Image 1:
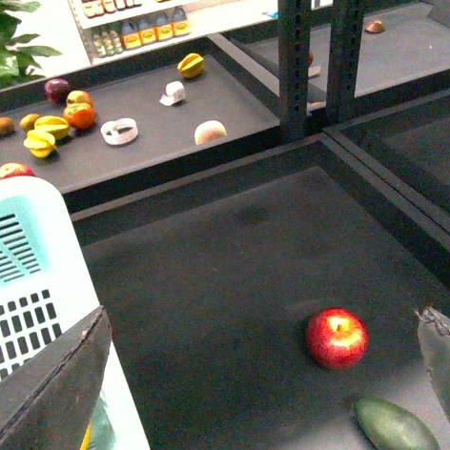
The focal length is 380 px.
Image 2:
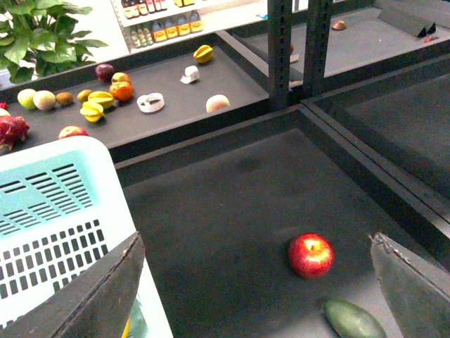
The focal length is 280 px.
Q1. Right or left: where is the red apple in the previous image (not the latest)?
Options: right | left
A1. right

